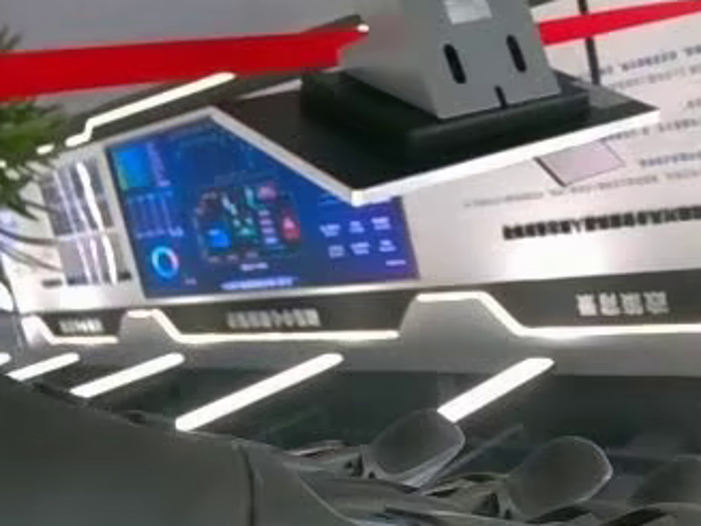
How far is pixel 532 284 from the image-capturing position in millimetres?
5367

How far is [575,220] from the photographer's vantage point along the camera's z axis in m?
5.071

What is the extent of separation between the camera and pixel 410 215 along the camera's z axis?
5.869 meters

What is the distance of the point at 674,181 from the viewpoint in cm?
460.2

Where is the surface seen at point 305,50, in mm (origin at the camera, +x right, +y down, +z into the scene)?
(-58, -305, 1364)

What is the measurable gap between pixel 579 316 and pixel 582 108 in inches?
165.28

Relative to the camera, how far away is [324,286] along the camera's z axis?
652.8cm

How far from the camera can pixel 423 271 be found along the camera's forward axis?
231.57 inches

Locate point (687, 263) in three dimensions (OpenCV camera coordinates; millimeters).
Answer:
(1784, 0, 4679)

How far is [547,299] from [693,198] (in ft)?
3.634

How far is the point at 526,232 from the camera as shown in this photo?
5323 millimetres

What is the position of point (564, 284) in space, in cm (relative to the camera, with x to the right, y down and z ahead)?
(123.8, 12.4, 519.5)

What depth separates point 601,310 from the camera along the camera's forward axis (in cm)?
507.7

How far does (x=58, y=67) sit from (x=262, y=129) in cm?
25.5

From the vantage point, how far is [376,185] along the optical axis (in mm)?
952
